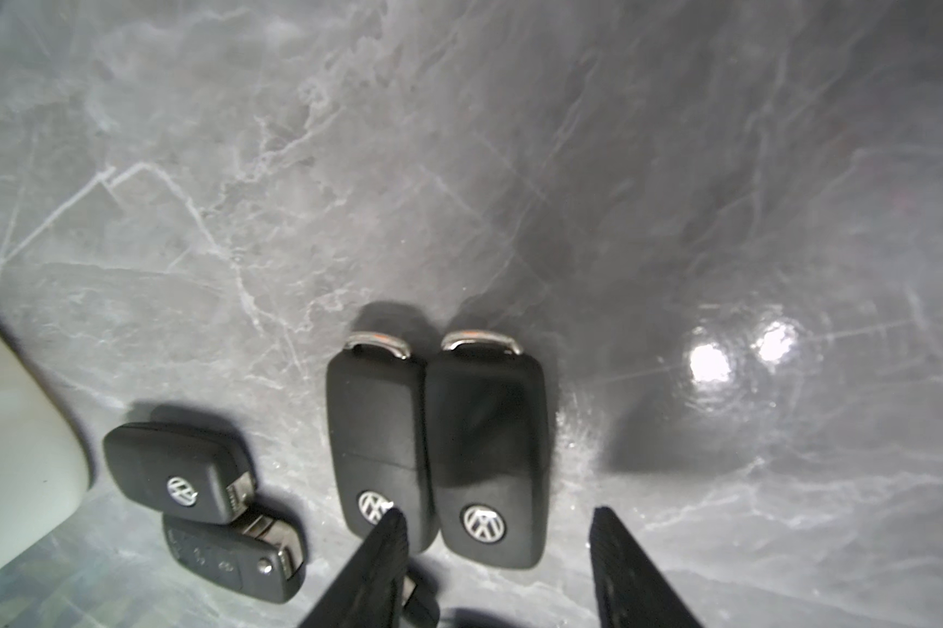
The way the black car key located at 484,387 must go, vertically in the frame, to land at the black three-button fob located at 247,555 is down.
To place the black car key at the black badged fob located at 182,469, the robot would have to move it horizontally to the left in the image.
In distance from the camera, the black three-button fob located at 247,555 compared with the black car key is farther.
